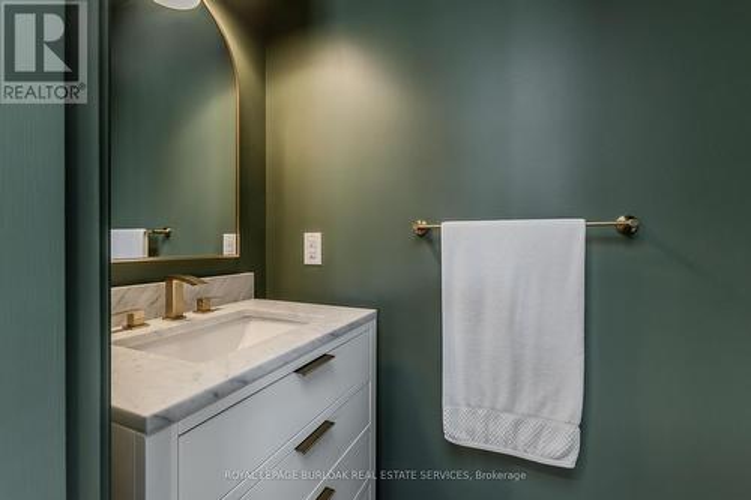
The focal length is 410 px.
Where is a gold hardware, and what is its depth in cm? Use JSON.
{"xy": [619, 224], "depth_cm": 116.7}
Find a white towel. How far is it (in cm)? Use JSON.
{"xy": [514, 337], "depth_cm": 124.4}
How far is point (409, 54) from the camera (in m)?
1.409
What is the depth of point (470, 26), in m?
1.335
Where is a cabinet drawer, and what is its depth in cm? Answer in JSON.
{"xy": [316, 455], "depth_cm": 104.9}
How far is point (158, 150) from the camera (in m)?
1.267
